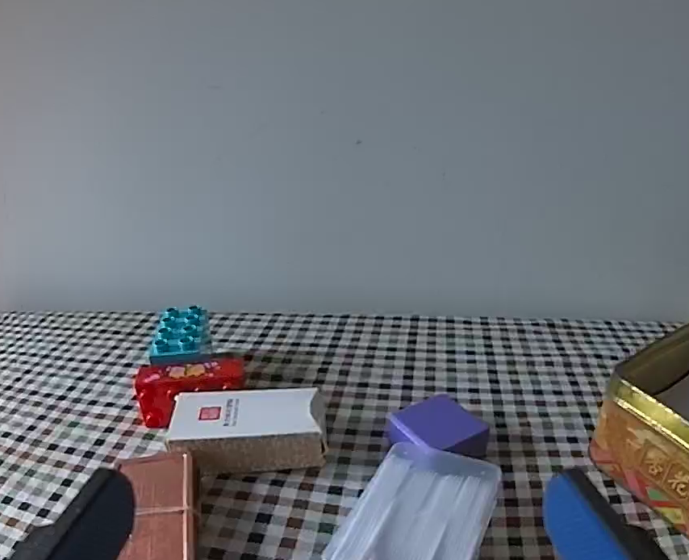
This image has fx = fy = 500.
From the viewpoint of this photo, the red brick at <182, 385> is 31.9 centimeters away.
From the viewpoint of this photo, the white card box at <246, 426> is 27.7 centimeters away.
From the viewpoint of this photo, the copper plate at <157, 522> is 22.0 centimeters away.
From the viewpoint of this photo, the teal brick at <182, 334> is 36.6 centimeters away.
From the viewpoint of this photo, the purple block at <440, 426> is 27.9 centimeters away.
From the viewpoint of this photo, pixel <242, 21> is 40.6 centimeters away.
